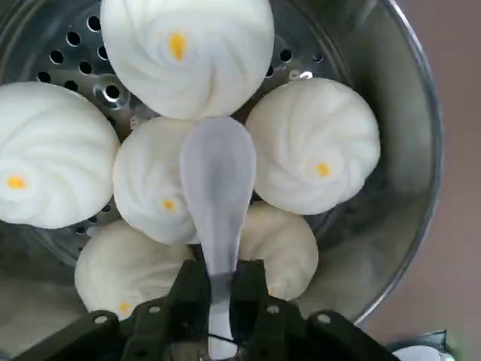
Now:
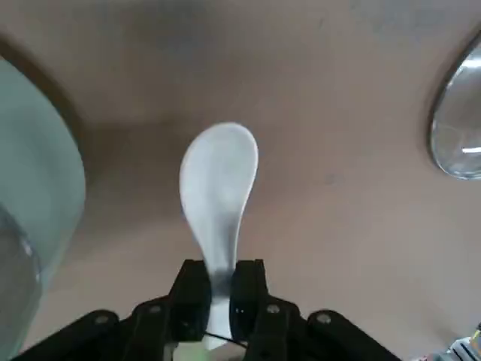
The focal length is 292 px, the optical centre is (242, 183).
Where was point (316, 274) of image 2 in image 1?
out of view
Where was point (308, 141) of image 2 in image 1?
out of view
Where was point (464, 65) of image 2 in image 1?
out of view
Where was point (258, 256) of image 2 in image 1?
[440, 208]
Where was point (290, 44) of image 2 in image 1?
out of view
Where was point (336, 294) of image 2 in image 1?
out of view
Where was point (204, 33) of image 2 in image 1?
out of view
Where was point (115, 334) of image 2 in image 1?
on the gripper
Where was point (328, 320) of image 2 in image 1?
on the gripper
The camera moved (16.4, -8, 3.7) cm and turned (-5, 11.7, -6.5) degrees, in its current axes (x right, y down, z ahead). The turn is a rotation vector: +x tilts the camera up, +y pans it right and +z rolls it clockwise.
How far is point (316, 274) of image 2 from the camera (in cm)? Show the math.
In image 1: out of view, so can't triangulate
Estimated depth ≈ 47.9 cm
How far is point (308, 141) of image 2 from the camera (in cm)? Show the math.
In image 1: out of view, so can't triangulate
Estimated depth ≈ 32.9 cm
